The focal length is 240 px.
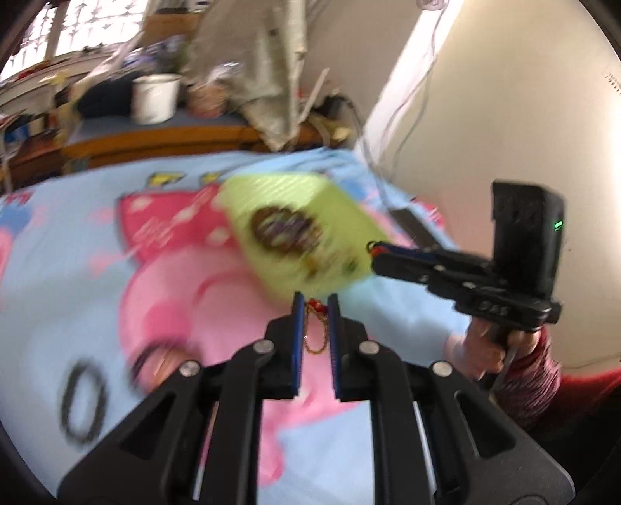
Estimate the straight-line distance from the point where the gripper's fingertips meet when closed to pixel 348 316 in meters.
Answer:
0.132

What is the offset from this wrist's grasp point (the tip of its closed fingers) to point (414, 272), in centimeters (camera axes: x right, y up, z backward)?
(6.9, 1.7, -2.4)

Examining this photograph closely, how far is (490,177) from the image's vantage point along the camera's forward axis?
47.9cm

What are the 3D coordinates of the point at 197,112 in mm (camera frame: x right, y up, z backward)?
(-245, 280, -401)

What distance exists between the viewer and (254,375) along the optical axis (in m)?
0.065

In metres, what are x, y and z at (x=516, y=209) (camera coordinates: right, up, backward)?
(0.165, 0.030, -0.142)

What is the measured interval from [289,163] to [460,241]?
0.496 meters

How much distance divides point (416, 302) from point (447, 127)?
0.512m

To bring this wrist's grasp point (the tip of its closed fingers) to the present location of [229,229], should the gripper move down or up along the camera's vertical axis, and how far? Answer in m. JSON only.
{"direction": "up", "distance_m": 0.055}

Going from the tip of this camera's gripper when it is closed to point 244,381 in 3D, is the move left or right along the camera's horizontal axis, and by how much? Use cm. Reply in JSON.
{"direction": "left", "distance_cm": 2.1}

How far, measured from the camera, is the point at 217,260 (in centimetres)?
23.8

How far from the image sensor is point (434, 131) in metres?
0.556

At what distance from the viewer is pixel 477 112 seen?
1.468ft

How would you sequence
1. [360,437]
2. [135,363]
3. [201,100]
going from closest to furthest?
[135,363] < [360,437] < [201,100]

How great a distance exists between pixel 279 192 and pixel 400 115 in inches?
20.61

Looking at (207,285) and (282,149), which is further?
(282,149)

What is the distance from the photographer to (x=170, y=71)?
0.644 m

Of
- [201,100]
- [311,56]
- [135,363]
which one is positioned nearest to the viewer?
[135,363]

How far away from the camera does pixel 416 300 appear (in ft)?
1.007

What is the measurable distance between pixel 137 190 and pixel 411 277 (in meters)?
0.349

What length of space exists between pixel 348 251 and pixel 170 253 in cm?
21.5

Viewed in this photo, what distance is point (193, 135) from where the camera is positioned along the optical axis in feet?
1.258

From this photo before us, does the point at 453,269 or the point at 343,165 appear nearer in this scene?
the point at 453,269

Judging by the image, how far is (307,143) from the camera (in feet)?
1.860

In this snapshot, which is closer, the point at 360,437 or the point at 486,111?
the point at 360,437

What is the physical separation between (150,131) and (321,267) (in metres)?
0.384

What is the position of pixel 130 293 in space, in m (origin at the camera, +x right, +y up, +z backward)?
(-0.171, -0.043, -0.170)
